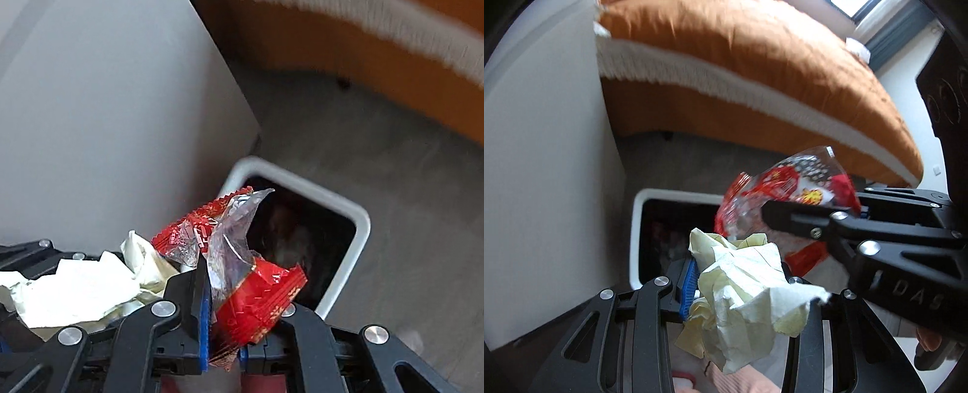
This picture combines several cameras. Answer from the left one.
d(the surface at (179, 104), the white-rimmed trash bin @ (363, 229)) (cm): 28.7
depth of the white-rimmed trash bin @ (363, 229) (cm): 36.5
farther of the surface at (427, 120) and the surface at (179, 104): surface at (427, 120)
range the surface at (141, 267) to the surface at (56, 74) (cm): 18.6
